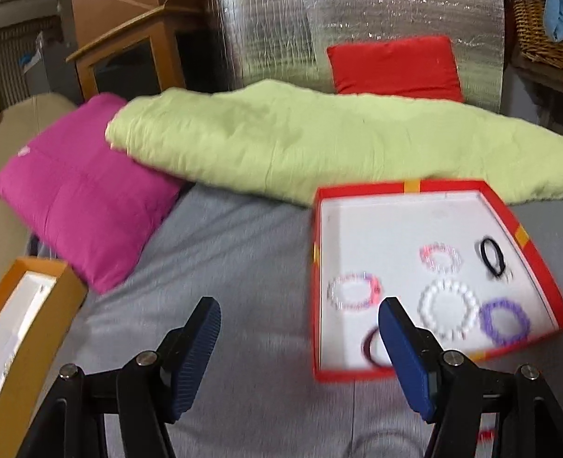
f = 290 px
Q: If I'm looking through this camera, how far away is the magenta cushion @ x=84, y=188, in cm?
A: 37.6
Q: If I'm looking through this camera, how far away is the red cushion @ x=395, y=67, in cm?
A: 71.1
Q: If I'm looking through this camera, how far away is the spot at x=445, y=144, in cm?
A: 38.7
